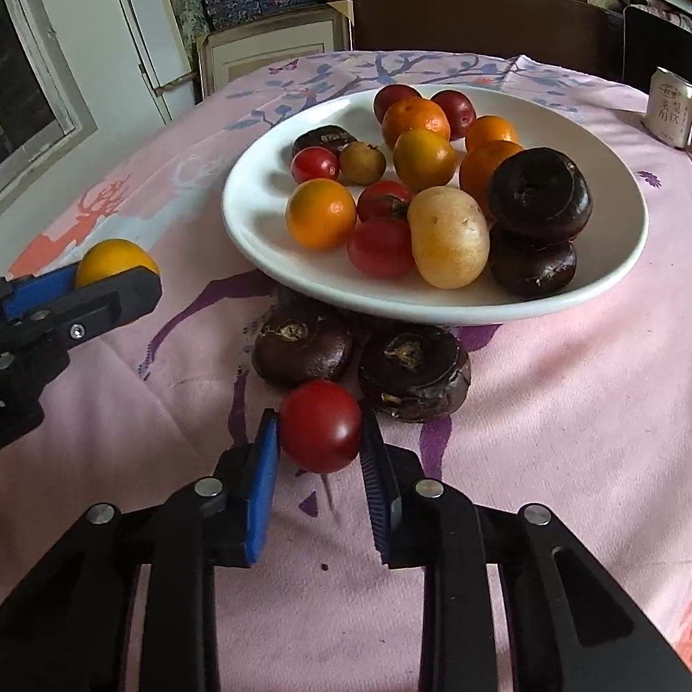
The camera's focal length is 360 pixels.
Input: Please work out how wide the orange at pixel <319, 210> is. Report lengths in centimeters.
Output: 4 cm
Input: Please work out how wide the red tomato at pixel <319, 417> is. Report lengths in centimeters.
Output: 3 cm
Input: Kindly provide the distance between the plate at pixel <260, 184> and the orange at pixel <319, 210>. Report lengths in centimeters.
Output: 8 cm
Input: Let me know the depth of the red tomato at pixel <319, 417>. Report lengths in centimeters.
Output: 11 cm
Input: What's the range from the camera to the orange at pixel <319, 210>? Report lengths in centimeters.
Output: 17 cm
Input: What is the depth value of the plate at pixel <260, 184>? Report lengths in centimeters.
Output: 22 cm
